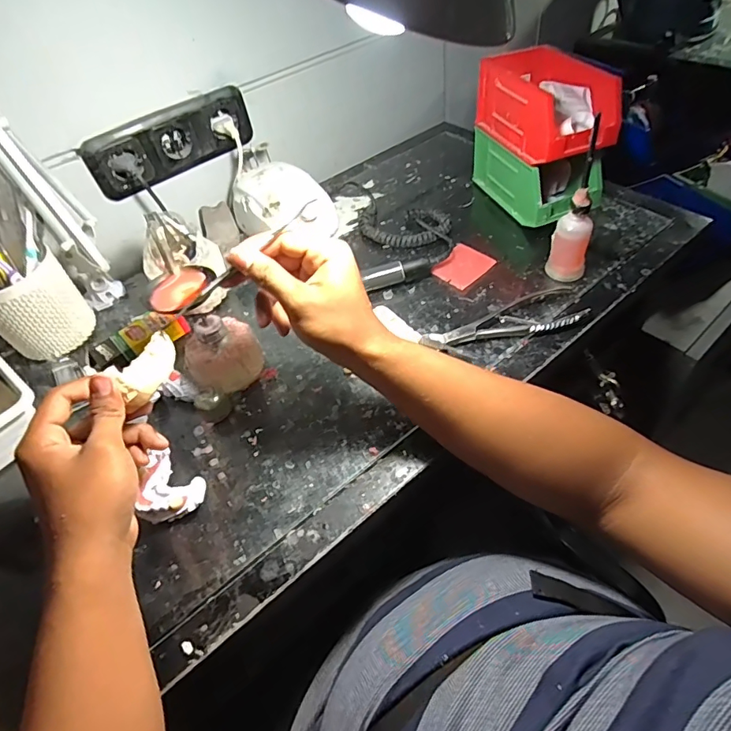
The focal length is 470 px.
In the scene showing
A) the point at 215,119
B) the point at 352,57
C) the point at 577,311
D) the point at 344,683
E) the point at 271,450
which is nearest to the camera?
the point at 344,683

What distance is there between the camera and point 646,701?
258 mm

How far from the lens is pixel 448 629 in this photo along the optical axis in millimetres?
376

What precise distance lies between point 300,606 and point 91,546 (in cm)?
23.9

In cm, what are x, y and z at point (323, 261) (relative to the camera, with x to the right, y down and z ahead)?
(-3.3, -8.4, 37.4)

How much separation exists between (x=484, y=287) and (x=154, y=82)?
1.562ft

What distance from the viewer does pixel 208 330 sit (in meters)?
0.47

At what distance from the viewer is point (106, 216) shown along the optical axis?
2.003 ft

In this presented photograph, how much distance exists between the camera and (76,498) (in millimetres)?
327

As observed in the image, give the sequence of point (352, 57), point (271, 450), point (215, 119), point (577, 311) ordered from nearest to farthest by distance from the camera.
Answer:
point (271, 450)
point (577, 311)
point (215, 119)
point (352, 57)

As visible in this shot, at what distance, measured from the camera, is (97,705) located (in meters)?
0.29

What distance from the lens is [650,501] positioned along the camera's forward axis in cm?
34.8

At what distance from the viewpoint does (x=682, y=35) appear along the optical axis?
82.0 cm

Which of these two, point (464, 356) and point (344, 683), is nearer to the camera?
point (344, 683)

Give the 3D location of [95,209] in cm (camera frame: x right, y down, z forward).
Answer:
(-34.3, -20.1, 60.1)

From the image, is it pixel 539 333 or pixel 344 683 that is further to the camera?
pixel 539 333

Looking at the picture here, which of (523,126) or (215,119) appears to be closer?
(523,126)

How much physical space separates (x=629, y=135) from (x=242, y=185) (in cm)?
73.3

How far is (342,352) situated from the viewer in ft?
1.25

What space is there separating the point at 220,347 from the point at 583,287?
0.41m

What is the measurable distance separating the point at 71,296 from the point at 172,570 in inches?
13.61

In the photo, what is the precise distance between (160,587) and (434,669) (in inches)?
8.74

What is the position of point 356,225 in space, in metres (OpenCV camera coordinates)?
(-0.013, -0.201, 0.660)
